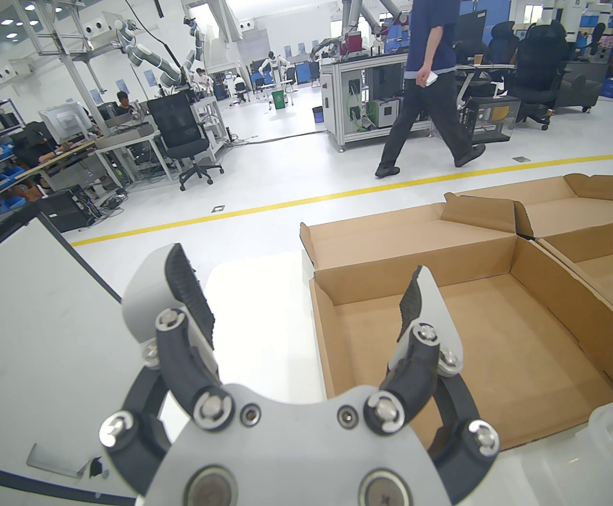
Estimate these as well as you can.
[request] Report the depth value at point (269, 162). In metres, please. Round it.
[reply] 3.05 metres
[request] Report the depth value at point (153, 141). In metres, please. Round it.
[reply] 2.94 metres
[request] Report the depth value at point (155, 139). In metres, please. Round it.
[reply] 3.00 metres
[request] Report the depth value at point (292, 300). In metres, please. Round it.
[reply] 0.41 metres
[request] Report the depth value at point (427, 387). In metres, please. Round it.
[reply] 0.06 metres
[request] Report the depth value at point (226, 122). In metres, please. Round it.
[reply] 4.79 metres
